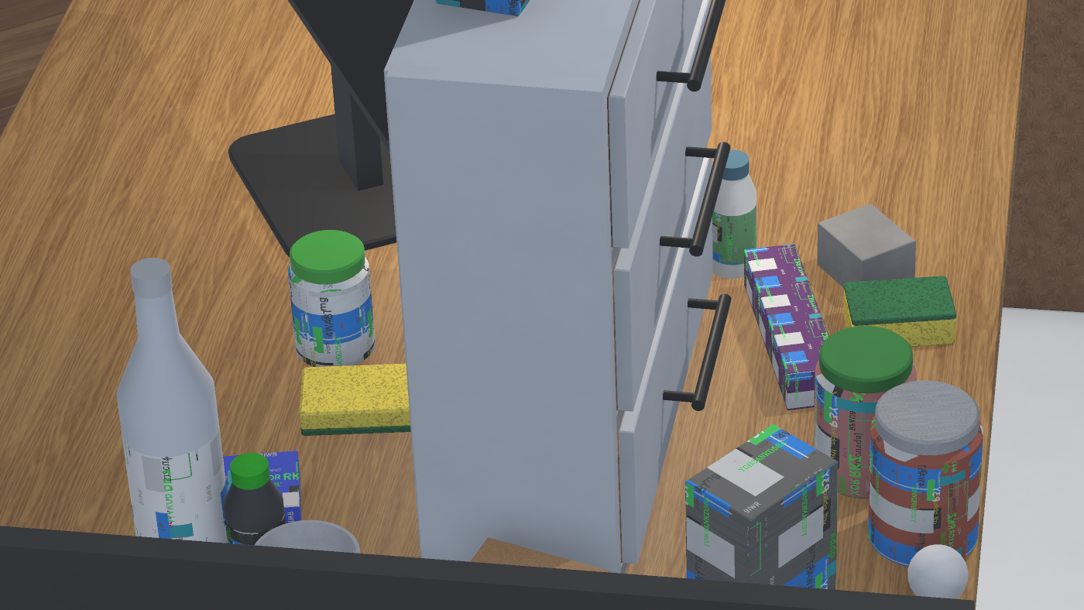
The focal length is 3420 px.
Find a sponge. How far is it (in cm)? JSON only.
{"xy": [903, 308], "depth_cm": 296.2}
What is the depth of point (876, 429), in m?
2.69
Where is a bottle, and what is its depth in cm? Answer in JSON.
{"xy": [169, 422], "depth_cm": 262.4}
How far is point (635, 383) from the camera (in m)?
2.63
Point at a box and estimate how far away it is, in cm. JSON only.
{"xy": [786, 319], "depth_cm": 294.5}
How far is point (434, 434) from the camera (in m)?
2.65
